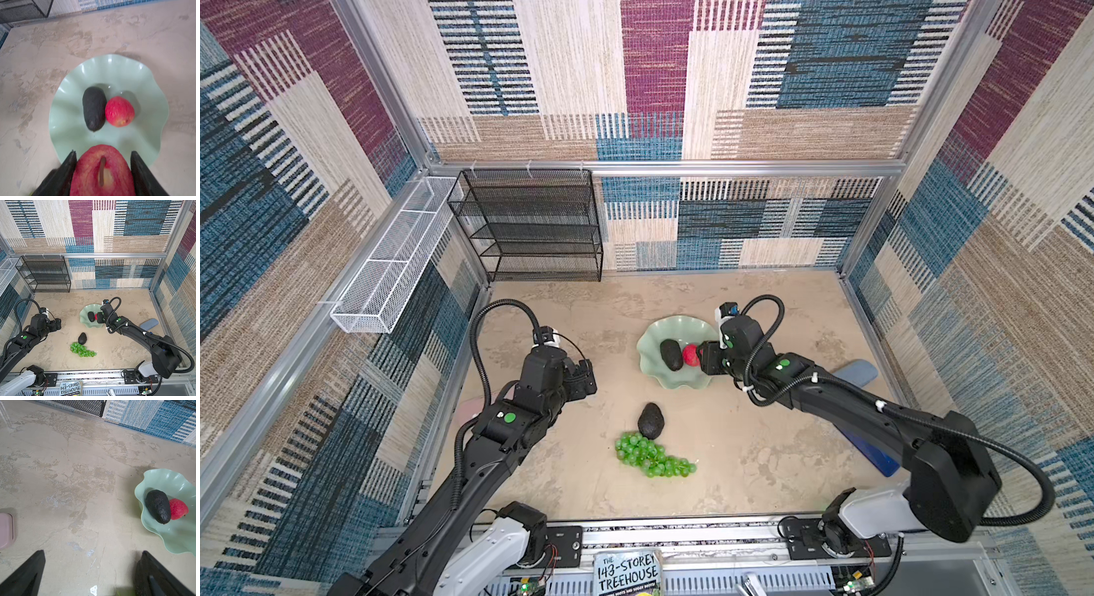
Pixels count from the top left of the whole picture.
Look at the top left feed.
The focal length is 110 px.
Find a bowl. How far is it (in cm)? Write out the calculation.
Position in the image: (143, 81)
Endpoints: (50, 106), (168, 112)
Size in pixels = √((168 − 50)² + (112 − 106)²) = 118 px
Actual size ≈ 22.8 cm
Distance = focal length × actual size ÷ size in pixels = 110 × 22.8 ÷ 118 = 21.3 cm
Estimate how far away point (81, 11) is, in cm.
44.8
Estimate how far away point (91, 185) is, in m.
0.074
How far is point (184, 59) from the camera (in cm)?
25.4
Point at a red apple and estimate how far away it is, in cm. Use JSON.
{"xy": [87, 169], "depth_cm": 7.9}
